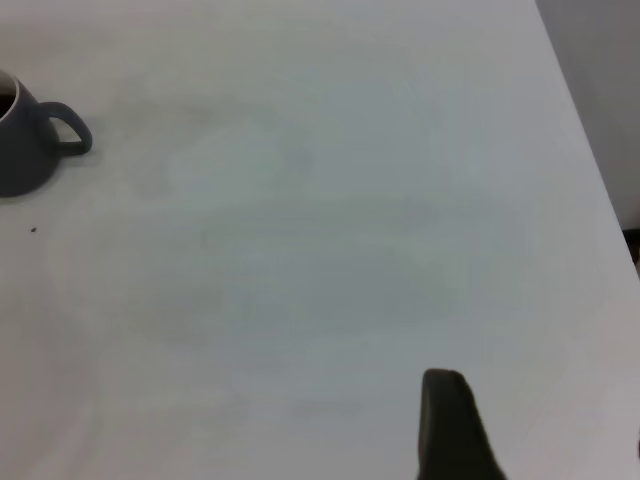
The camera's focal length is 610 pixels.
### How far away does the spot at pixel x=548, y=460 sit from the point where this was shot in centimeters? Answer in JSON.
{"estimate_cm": 45.1}

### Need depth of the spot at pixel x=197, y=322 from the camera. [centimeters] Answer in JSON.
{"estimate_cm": 50.2}

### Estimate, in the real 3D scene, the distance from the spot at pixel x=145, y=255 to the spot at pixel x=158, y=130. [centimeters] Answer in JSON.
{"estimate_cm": 14.0}

